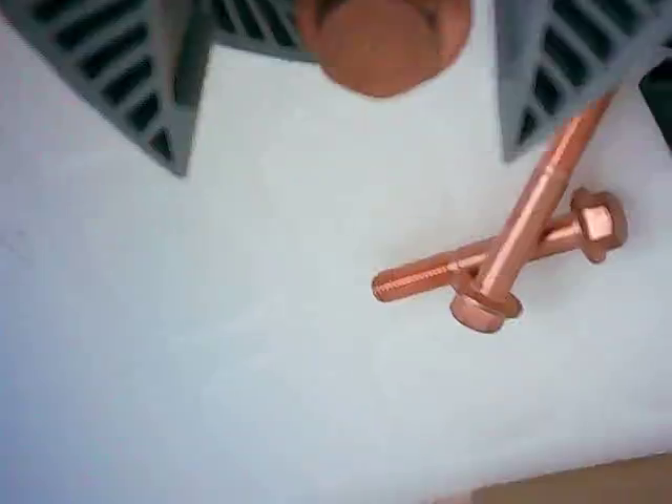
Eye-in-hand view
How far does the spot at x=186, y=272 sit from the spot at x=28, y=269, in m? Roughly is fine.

0.07m

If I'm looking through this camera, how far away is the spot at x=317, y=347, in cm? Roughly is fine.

21cm

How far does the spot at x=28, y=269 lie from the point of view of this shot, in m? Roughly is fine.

0.22m

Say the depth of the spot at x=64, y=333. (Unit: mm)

213mm

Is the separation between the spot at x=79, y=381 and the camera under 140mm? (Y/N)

N

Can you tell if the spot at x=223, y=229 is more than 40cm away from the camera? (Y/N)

N

